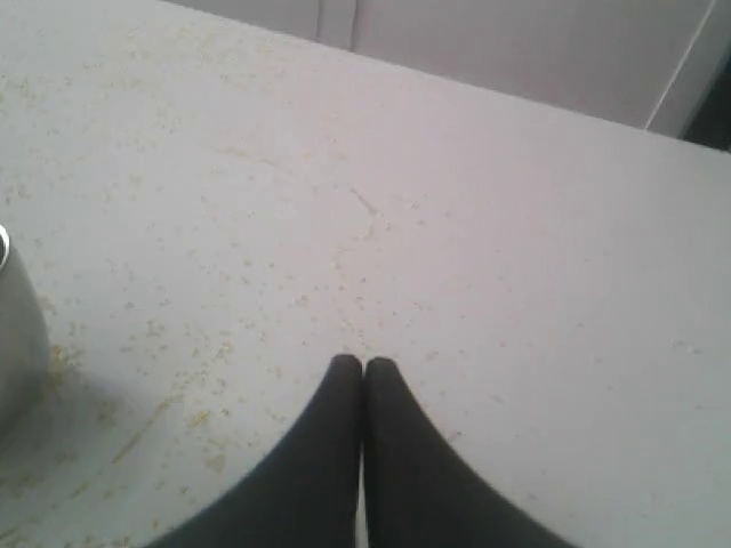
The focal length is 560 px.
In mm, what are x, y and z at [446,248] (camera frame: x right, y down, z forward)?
(54, -1, 370)

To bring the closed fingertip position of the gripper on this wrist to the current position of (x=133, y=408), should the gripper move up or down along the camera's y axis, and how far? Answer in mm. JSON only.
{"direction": "down", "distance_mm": 35}

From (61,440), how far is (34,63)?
369 millimetres

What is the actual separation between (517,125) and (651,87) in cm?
54.5

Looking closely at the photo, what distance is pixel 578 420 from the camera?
0.909 ft

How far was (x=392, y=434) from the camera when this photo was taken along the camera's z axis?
8.5 centimetres

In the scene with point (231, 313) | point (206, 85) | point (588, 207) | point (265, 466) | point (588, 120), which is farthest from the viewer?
point (588, 120)

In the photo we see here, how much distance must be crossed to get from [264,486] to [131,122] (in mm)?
408

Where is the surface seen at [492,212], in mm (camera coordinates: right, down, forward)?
(95, -27, 417)

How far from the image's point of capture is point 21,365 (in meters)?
0.205

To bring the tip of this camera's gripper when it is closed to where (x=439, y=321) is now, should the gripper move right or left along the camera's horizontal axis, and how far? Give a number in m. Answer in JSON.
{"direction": "right", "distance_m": 0.042}

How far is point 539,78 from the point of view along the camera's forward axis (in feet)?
3.263

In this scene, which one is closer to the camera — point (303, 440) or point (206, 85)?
point (303, 440)

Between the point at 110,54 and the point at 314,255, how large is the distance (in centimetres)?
31.6

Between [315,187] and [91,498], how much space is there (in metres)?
0.244

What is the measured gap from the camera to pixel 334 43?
3.432 ft

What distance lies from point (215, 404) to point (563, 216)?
0.982ft

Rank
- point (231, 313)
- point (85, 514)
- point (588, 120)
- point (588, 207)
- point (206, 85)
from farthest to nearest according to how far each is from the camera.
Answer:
point (588, 120) → point (206, 85) → point (588, 207) → point (231, 313) → point (85, 514)

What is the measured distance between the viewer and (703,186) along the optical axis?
1.705ft

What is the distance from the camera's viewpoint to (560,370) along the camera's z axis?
30.2cm

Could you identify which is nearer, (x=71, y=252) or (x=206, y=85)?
(x=71, y=252)

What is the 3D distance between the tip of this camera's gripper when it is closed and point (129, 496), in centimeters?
13.9

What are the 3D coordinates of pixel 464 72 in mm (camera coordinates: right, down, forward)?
(180, -320, 1021)

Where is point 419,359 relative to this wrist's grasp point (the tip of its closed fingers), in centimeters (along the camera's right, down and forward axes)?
(2.9, 2.5, 17.0)

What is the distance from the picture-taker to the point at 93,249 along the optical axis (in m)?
0.309

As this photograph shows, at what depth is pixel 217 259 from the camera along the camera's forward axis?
32.2 cm

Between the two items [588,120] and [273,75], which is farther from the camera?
[588,120]
